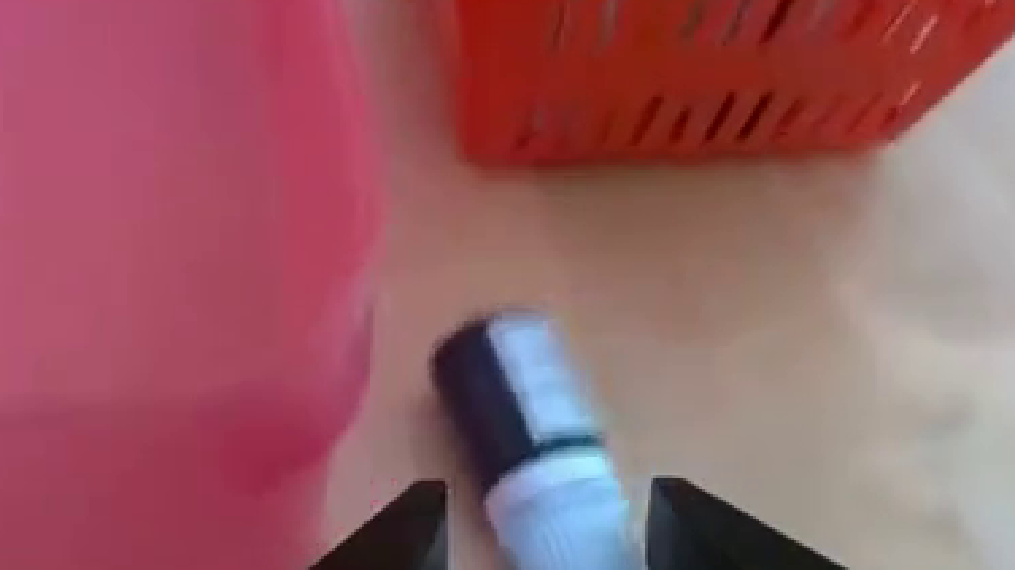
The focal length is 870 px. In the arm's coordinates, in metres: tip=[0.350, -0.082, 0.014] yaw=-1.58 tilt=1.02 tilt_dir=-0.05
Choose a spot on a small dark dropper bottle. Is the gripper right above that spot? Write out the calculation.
Small dark dropper bottle: pixel (535, 474)
Going straight down, the gripper lands at: (541, 526)
Gap right in the picture ≈ 0.000 m
Gap up in the picture ≈ 0.007 m
Picture right, in the arm's axes = (cos(yaw), sin(yaw)) = (cos(-1.58), sin(-1.58)) = (-0.009, -1.000)
Picture up, in the arm's axes = (-sin(yaw), cos(yaw)) = (1.000, -0.009)
Move = gap right × picture right + gap up × picture up = 0.000 × (-0.009, -1.000) + 0.007 × (1.000, -0.009) = (0.007, 0.000) m
Target = tip + move = (0.350, -0.082) + (0.007, 0.000) = (0.357, -0.082) m
Length of the move = √(0.007² + 0.000²) = 0.007 m
Lined up (within 0.02 m)? 0.007 < 0.02, so yes
